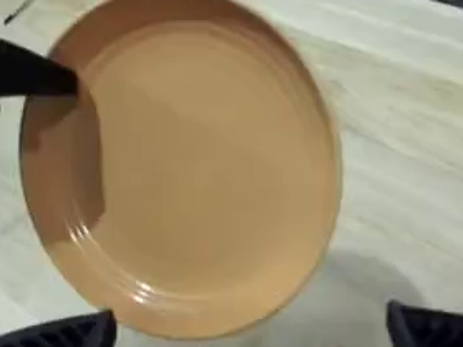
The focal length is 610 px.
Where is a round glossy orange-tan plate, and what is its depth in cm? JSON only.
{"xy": [181, 166], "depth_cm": 32.2}
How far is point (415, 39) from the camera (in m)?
0.617
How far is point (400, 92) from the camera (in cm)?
59.0
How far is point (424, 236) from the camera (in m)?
0.512
